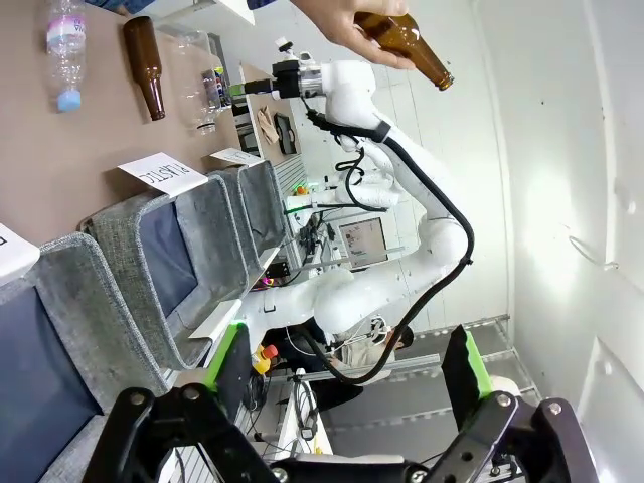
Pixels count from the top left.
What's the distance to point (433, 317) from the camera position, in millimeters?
3955 millimeters

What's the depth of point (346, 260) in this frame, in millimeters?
2815 millimeters

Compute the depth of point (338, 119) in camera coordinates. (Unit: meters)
0.771 meters

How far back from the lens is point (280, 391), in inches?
47.9 inches

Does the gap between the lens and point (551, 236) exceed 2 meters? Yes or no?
Yes

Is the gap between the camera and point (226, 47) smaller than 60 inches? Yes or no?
No

